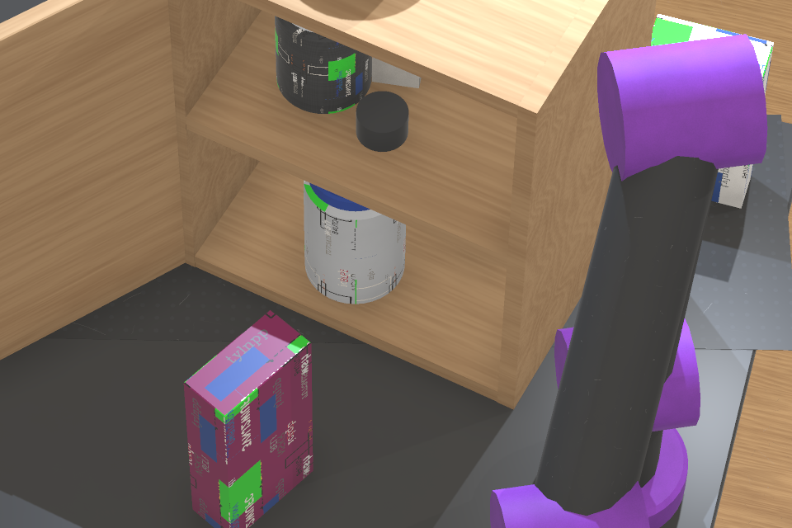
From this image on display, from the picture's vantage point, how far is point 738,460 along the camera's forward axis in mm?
3651

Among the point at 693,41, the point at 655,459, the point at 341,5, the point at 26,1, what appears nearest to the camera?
the point at 693,41

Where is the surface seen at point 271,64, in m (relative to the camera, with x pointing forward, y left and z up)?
(2.631, 0.097, 0.156)

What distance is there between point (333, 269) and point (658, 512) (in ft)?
1.07

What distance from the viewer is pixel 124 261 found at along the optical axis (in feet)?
8.89

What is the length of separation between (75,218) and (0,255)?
0.07 m

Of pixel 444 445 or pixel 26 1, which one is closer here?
pixel 444 445

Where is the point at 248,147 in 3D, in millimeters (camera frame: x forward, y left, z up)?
(2589, 113, 90)

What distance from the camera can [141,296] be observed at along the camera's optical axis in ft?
9.02

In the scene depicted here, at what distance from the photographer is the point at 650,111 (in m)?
2.15

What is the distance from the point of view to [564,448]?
86.35 inches

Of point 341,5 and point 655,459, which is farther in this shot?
point 655,459

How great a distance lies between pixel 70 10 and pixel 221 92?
0.22 metres

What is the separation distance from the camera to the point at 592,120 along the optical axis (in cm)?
253.8

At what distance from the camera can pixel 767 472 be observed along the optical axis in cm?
364.3

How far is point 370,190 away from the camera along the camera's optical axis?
2563 millimetres

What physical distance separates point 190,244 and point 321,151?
206 millimetres

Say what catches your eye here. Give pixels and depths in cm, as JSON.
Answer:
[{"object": "cylinder", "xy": [382, 121], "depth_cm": 257.0}]
